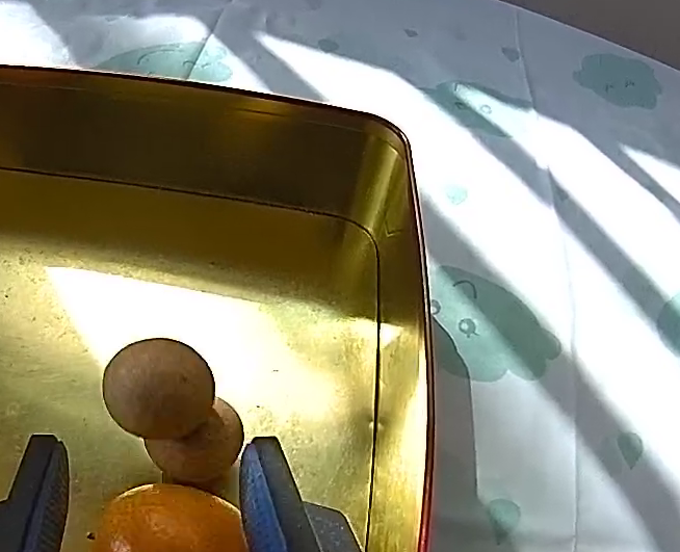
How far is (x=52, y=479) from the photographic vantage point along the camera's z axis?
94mm

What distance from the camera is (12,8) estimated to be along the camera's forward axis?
11.76 inches

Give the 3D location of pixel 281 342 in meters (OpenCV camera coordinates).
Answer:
(-0.018, 0.020, 0.197)

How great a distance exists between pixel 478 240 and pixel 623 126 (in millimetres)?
157

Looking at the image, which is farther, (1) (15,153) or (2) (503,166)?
(2) (503,166)

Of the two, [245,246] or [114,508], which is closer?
[114,508]

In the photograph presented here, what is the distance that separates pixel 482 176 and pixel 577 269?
0.058 meters

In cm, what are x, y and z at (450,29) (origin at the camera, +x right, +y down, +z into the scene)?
(7.1, -14.1, 35.5)

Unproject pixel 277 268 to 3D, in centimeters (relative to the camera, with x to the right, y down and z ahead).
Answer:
(-2.1, -0.2, 21.5)

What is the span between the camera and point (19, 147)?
207mm

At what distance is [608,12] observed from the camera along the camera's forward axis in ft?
1.619

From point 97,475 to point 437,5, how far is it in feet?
1.076

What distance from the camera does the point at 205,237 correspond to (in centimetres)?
21.6

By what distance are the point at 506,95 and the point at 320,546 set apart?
0.286 meters

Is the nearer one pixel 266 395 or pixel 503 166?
pixel 266 395

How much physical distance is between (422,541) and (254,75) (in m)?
0.230

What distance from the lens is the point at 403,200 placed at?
0.187 meters

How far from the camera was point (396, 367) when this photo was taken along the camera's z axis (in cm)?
17.4

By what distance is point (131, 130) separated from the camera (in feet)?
0.667

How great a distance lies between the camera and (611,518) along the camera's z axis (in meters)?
0.183

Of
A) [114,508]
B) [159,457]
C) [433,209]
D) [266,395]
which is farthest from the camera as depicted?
[433,209]

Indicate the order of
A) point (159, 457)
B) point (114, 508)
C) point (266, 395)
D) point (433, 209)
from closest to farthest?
point (114, 508) → point (159, 457) → point (266, 395) → point (433, 209)
